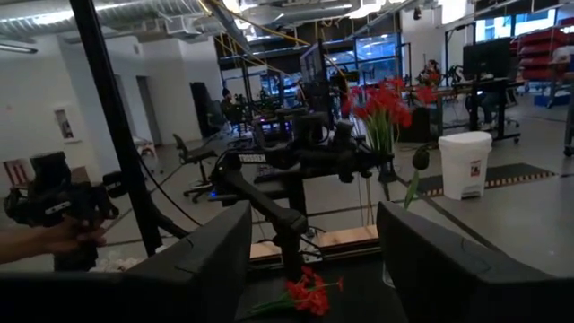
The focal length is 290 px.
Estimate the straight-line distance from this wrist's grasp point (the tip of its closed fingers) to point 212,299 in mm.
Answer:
53

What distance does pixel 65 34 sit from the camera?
4.76 metres

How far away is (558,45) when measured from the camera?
4.58 metres

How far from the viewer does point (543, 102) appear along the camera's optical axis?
17.494 feet

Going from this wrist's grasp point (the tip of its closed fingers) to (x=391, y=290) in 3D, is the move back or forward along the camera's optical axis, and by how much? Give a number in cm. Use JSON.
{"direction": "forward", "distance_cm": 58.2}

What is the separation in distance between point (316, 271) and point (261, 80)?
5.20 metres

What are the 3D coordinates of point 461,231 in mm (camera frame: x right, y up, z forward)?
(1422, -563, 2390)

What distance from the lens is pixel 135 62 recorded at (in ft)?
18.87

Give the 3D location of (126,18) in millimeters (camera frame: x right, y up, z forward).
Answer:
(-2551, 2249, 4469)

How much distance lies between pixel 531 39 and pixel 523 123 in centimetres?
141.6

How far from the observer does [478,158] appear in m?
2.76

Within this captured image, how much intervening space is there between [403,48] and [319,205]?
410.8cm

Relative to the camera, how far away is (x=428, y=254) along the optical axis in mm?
74

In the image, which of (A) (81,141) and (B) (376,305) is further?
(A) (81,141)

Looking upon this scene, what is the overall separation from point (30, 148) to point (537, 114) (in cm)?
896.9

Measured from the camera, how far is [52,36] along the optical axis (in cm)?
460.6

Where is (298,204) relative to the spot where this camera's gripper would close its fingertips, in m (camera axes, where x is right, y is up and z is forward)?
(0.027, -0.167, 1.209)

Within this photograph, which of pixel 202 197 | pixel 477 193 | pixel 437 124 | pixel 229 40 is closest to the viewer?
pixel 477 193

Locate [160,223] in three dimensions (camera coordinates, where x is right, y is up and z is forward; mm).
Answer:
(-338, -159, 757)

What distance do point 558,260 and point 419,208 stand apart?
109.6 cm

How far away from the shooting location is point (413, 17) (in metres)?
5.59

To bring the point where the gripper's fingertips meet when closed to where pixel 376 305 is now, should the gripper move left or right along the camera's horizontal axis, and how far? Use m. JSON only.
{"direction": "right", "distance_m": 0.184}

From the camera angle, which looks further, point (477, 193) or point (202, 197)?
point (202, 197)

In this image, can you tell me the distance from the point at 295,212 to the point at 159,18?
16.555 ft

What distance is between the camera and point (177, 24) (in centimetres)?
529.3

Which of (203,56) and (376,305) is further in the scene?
(203,56)

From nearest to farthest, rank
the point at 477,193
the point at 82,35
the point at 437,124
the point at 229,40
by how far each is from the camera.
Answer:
the point at 82,35
the point at 477,193
the point at 437,124
the point at 229,40
